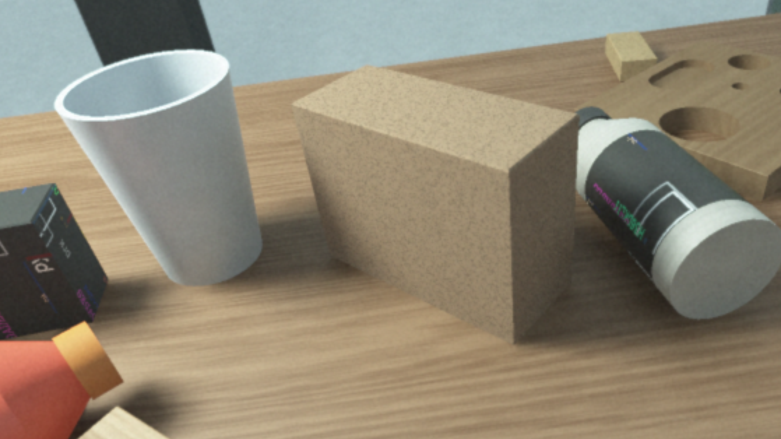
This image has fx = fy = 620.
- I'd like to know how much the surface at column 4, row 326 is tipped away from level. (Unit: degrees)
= 90
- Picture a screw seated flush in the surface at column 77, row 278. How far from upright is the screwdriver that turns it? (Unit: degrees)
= 90
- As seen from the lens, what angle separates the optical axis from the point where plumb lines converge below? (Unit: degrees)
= 56
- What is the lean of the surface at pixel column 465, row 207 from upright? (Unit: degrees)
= 0
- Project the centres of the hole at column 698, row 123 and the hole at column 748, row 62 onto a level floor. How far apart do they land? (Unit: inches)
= 4.1
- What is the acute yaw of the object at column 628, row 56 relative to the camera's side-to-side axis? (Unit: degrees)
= 86
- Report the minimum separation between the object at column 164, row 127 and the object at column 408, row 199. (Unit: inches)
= 1.2
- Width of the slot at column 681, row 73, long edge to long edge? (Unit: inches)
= 1.1
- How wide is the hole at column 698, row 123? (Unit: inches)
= 1.8
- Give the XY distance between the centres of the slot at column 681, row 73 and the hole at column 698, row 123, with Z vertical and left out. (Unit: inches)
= 3.0
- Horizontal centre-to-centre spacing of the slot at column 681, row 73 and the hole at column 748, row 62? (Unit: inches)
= 2.0
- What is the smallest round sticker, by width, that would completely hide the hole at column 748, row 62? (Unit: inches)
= 1.1
